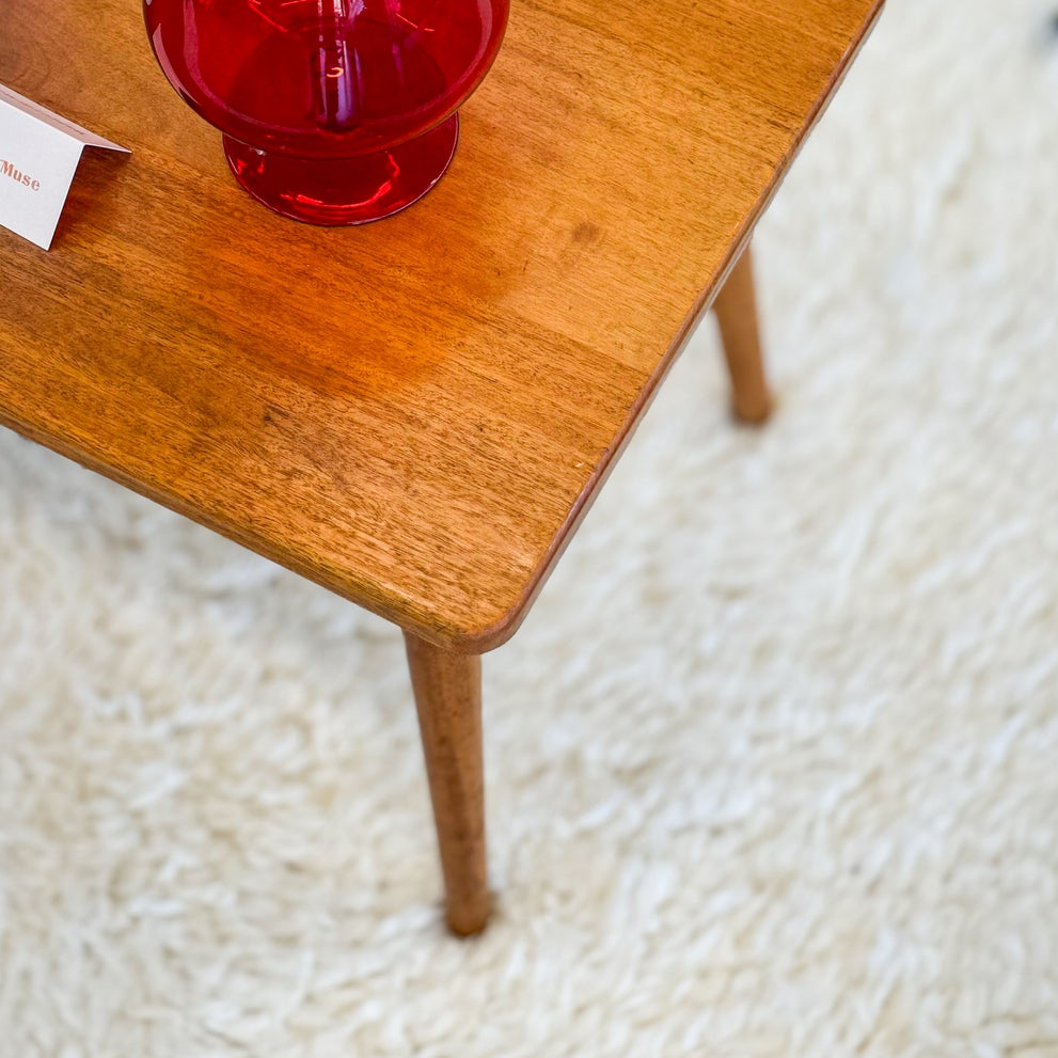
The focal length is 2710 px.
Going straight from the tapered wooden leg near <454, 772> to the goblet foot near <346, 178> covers 33 cm.
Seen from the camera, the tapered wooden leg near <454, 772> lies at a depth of 148 cm.
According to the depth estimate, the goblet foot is 140 cm from the camera.
